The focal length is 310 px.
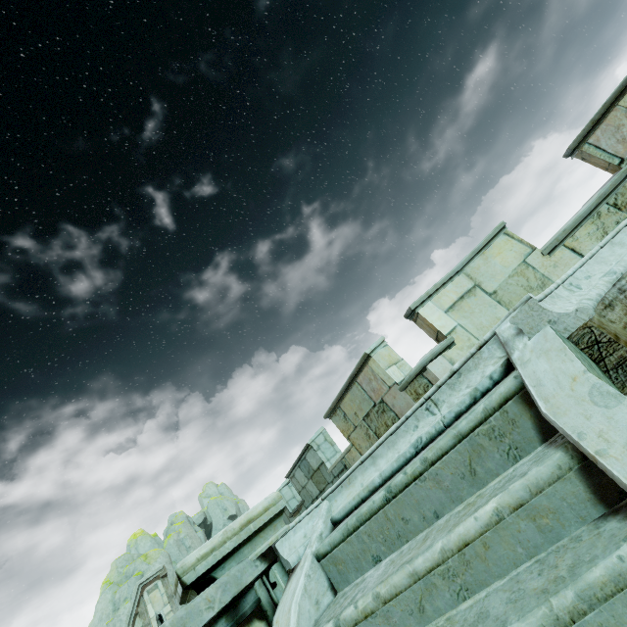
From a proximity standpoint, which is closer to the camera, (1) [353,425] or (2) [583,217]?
(2) [583,217]

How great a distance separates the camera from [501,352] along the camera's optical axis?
1.95 m

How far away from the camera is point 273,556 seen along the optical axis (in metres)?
2.56

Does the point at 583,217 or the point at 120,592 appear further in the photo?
the point at 120,592

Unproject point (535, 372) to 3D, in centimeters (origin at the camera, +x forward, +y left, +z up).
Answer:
(156, -111, -30)

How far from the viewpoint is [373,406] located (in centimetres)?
590

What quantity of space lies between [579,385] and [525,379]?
25 cm

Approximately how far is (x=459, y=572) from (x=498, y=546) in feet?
0.80

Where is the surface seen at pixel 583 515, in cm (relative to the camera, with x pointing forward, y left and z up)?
(131, -113, -85)

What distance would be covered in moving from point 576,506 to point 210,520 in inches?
2133

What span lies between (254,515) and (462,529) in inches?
68.8

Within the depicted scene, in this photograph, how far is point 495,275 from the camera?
5242 millimetres

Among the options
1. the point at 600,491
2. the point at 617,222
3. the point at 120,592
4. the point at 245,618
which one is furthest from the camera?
the point at 120,592

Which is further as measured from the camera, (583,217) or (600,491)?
(583,217)

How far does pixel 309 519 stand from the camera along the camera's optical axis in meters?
2.78

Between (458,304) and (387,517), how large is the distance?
4.00 m

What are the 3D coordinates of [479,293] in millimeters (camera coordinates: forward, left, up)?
(5246, -2779, 336)

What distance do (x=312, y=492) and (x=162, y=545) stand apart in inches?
1526

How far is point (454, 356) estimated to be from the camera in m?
4.89

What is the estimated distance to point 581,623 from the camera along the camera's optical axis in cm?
110

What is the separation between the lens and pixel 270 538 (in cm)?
258

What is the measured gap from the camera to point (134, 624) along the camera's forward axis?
14.6 m

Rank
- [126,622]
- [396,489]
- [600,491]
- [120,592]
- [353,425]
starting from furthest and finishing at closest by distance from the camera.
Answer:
[120,592] > [126,622] > [353,425] > [396,489] > [600,491]
